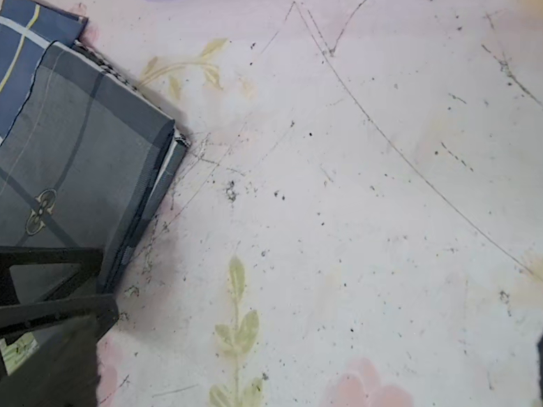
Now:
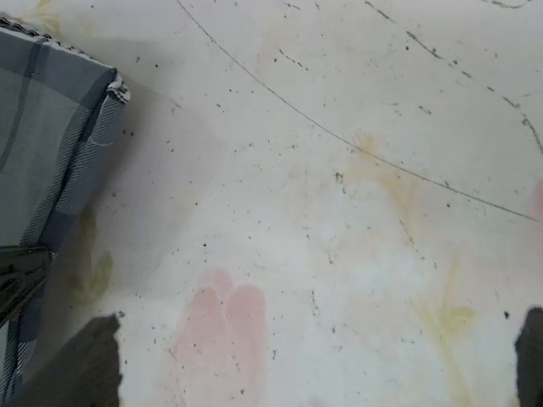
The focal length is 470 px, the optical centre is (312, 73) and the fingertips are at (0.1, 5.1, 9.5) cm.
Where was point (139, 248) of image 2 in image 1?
[285, 314]
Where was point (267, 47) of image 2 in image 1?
[428, 137]
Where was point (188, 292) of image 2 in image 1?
[332, 374]
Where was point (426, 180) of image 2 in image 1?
out of view
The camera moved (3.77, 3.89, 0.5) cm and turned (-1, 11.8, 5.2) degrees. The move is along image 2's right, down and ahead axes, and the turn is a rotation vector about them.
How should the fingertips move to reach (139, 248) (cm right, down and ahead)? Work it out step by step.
Match in image 1: (285, 314)
Lens distortion: small
Corrected for the turn = (285, 314) rotated by (1, -11.8, -5.2) degrees = (209, 316)
Parallax in x = 209 - 139 = 70 px
Pixels from centre = 209 - 312 = -103 px
Depth = (focal length × move right - pixels from centre × move ahead) / parallax = (470 × 3.77 - (-103) × 0.5) / 70 = (1771.9 - (-51.5)) / 70 = 1823.4 / 70 = 26.0 cm
Right of the camera ≈ -9.6 cm
Down from the camera ≈ 9.0 cm
Offset = (right, down, depth) - fingertips = (-9.6, 9.0, 26.0) - (0.1, 5.1, 9.5) = (-9.7, 3.9, 16.5) cm
If I closed now, would that point be between the fingertips? no
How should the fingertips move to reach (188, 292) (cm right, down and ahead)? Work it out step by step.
Match in image 1: (332, 374)
Lens distortion: small
Corrected for the turn = (332, 374) rotated by (1, -11.8, -5.2) degrees = (262, 366)
Parallax in x = 262 - 188 = 74 px
Pixels from centre = 262 - 312 = -50 px
Depth = (focal length × move right - pixels from centre × move ahead) / parallax = (470 × 3.77 - (-50) × 0.5) / 74 = (1771.9 - (-25)) / 74 = 1796.9 / 74 = 24.3 cm
Right of the camera ≈ -6.4 cm
Down from the camera ≈ 10.6 cm
Offset = (right, down, depth) - fingertips = (-6.4, 10.6, 24.3) - (0.1, 5.1, 9.5) = (-6.5, 5.5, 14.8) cm
If I closed now, would that point be between the fingertips? no
